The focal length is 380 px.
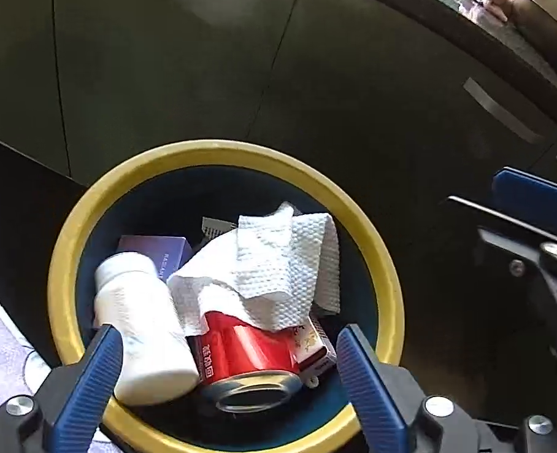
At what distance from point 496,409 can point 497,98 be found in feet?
3.182

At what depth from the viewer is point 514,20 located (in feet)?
1.677

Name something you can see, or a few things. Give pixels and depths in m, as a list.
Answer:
- small carton [314,347]: 0.255 m
- purple box [157,245]: 0.260 m
- red can [248,356]: 0.211 m
- crumpled paper towel [261,271]: 0.248 m
- bottle [143,320]: 0.188 m

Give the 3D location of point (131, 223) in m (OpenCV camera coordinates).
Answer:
(-0.108, -0.002, 0.265)

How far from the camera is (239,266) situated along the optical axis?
24.6cm

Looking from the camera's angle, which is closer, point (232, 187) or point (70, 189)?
point (232, 187)

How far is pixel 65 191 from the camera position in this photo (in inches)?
34.47

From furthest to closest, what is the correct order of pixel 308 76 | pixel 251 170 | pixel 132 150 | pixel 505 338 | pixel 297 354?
pixel 505 338, pixel 132 150, pixel 308 76, pixel 251 170, pixel 297 354

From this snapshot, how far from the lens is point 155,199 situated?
0.271 m

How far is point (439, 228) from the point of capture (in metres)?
0.620

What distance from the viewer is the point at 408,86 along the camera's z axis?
455 millimetres

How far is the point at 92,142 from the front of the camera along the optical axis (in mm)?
735

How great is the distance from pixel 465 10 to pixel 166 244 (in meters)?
0.461

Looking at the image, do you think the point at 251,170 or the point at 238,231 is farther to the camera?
the point at 251,170

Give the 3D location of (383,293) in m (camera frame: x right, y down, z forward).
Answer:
(0.076, 0.047, 0.261)

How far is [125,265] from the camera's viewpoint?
0.690 feet

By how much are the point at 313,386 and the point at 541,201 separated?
0.204 meters

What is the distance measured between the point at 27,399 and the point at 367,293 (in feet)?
0.798
